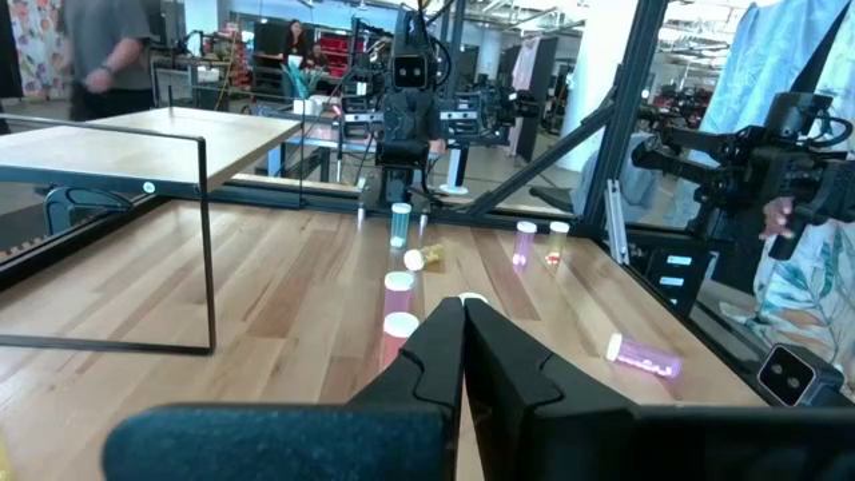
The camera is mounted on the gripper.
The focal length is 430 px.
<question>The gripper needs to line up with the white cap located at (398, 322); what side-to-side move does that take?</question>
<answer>Left by 1.4 in.</answer>
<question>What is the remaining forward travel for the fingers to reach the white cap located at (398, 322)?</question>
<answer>Roughly 7.8 in.</answer>
